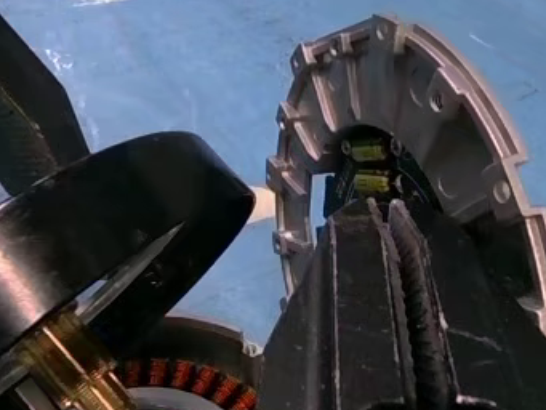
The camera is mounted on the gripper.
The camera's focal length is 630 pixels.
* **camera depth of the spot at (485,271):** 76 mm.
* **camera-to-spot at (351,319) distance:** 69 mm.
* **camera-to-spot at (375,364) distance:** 64 mm.
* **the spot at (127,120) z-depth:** 289 mm.
